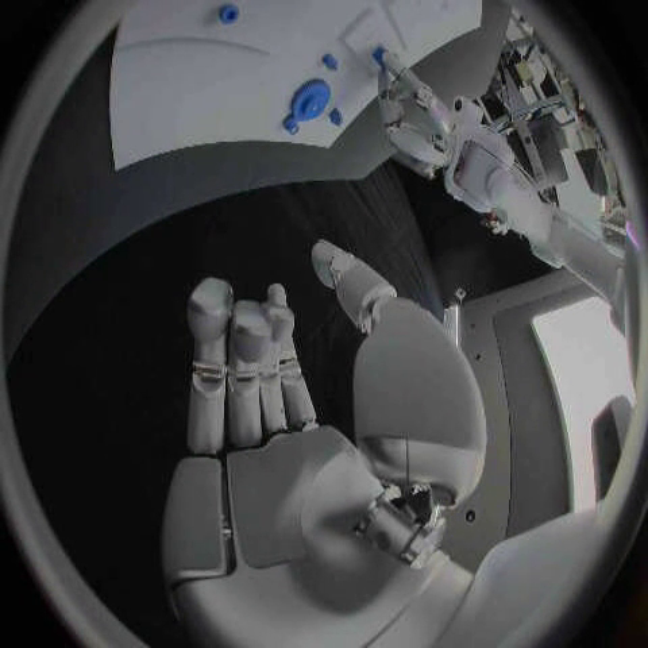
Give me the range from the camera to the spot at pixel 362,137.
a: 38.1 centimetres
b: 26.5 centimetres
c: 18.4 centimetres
a: 38.1 centimetres
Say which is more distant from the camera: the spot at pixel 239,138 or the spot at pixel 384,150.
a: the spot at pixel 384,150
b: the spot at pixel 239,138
a: the spot at pixel 384,150
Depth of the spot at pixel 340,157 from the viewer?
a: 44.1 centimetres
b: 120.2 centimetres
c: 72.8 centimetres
a: 44.1 centimetres
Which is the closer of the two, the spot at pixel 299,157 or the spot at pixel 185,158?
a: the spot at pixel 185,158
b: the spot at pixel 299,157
a: the spot at pixel 185,158
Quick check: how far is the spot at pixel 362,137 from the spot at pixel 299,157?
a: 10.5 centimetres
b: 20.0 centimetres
b: 20.0 centimetres
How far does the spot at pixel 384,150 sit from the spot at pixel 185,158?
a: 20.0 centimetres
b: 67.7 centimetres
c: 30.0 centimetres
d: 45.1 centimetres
b: 67.7 centimetres
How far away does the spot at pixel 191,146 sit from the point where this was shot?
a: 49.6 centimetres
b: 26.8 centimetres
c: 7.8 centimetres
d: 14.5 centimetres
d: 14.5 centimetres
